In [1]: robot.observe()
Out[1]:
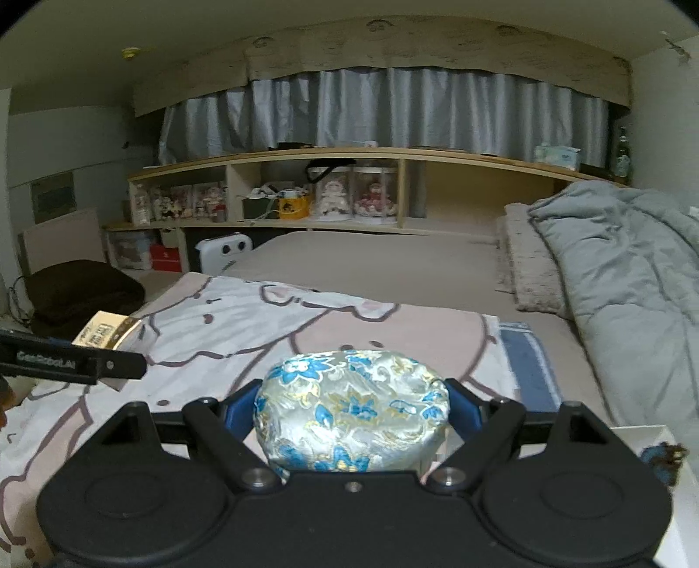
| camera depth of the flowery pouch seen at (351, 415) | 10.1 cm |
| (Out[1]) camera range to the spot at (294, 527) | 4.3 cm |
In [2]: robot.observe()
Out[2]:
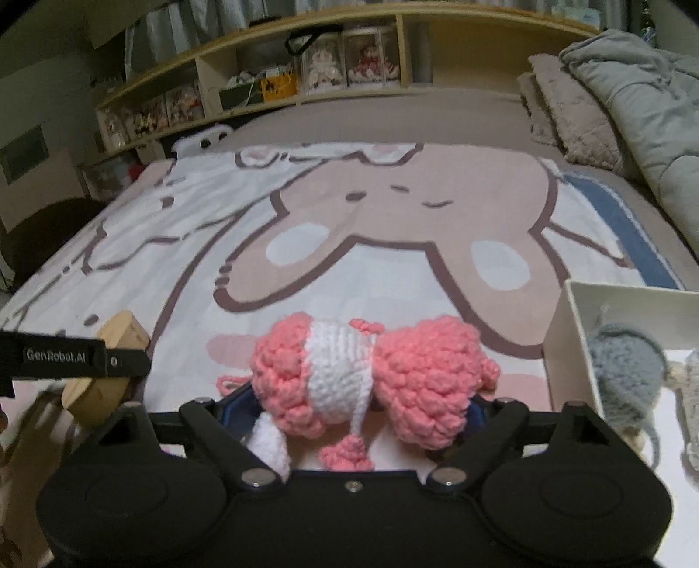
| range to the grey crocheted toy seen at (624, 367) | 10.0 cm |
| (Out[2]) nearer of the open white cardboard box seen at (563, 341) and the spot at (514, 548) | the spot at (514, 548) |
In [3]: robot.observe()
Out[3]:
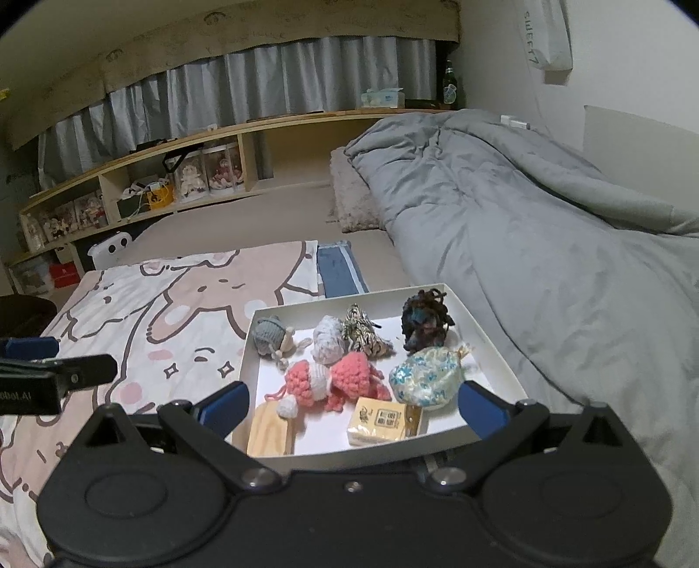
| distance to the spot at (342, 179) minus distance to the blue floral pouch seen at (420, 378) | 60.3 cm |
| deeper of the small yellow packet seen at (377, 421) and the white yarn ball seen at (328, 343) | the white yarn ball |
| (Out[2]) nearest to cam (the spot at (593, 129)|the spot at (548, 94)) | the spot at (593, 129) |
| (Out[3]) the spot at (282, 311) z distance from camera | 50.5 cm |
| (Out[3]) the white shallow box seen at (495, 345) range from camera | 40.4 cm |
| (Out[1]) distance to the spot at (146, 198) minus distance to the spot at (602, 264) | 87.0 cm |
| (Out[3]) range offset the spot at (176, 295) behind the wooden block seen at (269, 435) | 30.7 cm |
